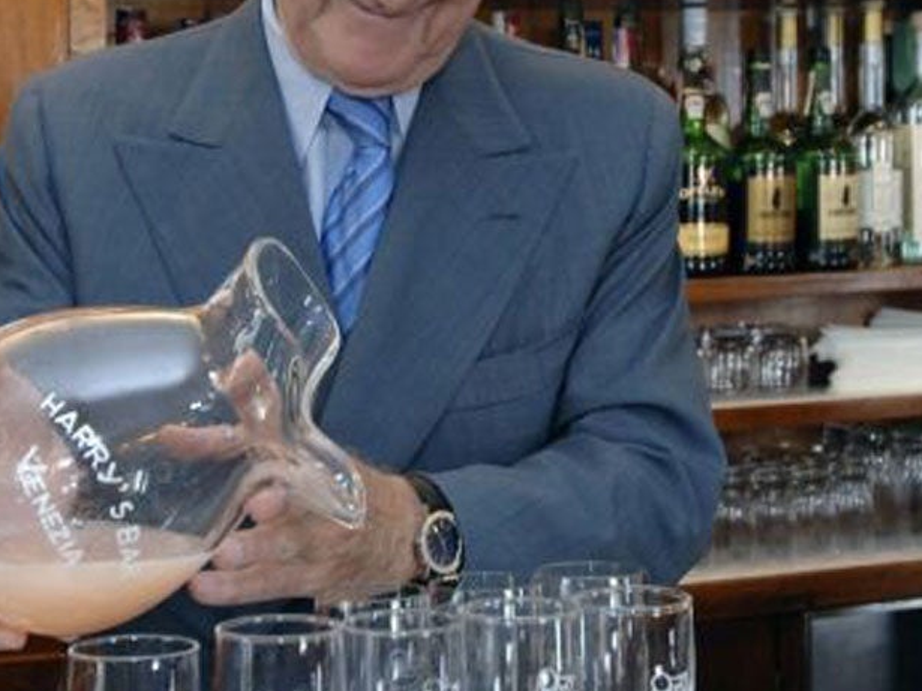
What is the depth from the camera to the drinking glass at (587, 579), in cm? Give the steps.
Edge pixels: (529, 589), (641, 571)
Physical size parallel to the image plane ~ 7.2 cm
Apparent size = sqrt((641 - 529)**2 + (589 - 571)**2) = 113 px
Focal length ~ 1940 px
Distance = focal length * physical size / apparent size = 1940 * 7.2 / 113 = 123.6 cm
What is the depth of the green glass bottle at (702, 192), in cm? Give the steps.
Edge pixels: (701, 87), (701, 276)
Physical size parallel to the image plane ~ 29.7 cm
Apparent size = 276 - 87 = 189 px
Distance = focal length * physical size / apparent size = 1940 * 29.7 / 189 = 304.9 cm
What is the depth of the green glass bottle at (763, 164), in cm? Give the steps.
Edge pixels: (763, 57), (763, 273)
Physical size parallel to the image plane ~ 34.4 cm
Apparent size = 273 - 57 = 216 px
Distance = focal length * physical size / apparent size = 1940 * 34.4 / 216 = 309.0 cm
